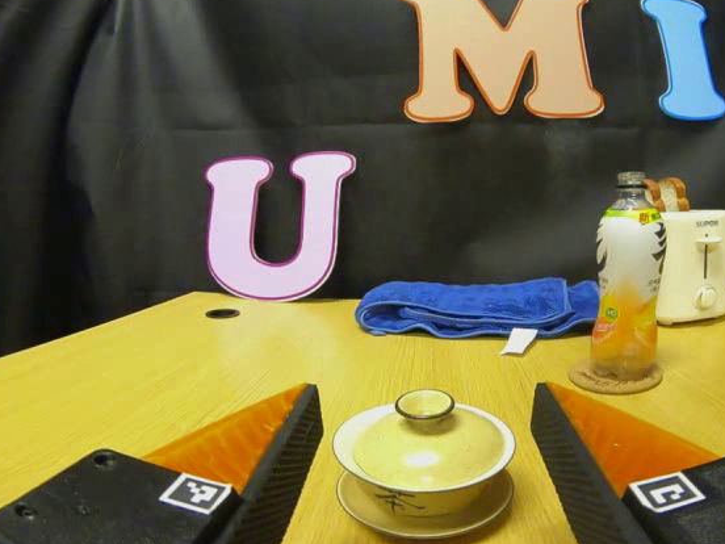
**Question:** How far is the spot at (656, 32) beyond the spot at (180, 396) as seen from the camera?
**Answer:** Approximately 15.7cm

**Question:** If you stretched a string from the lid knob at (424, 405) straight to the lidded teacup at (423, 461), how long would it be?
**Answer:** Approximately 3.5cm

**Question:** Camera-to-lidded teacup at (423, 461) range?
**Answer:** Approximately 16.9cm

**Question:** depth of the lid knob at (424, 405)
**Answer:** Approximately 19.5cm

